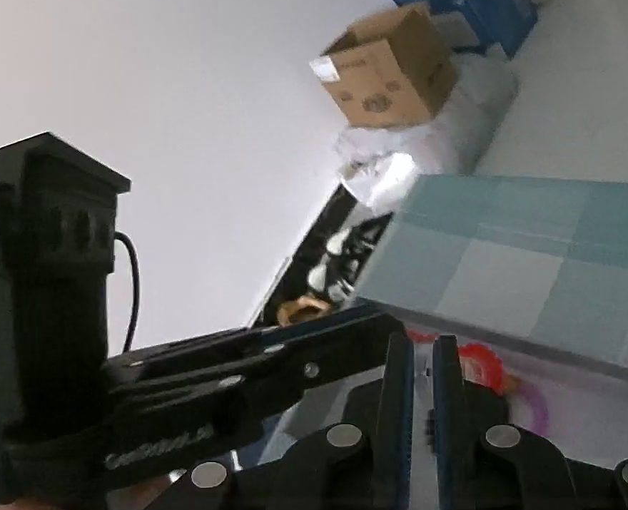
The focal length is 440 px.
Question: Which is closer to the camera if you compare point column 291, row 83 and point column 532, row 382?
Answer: Point column 532, row 382 is closest.

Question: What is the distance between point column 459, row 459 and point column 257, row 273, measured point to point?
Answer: I'd say 1.064 meters.

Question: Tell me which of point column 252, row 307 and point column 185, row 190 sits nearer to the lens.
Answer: Point column 185, row 190 sits closer.

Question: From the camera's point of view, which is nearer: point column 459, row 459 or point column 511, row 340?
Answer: Point column 459, row 459 is the nearer one.

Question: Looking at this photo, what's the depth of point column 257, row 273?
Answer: It's about 1.122 meters away.

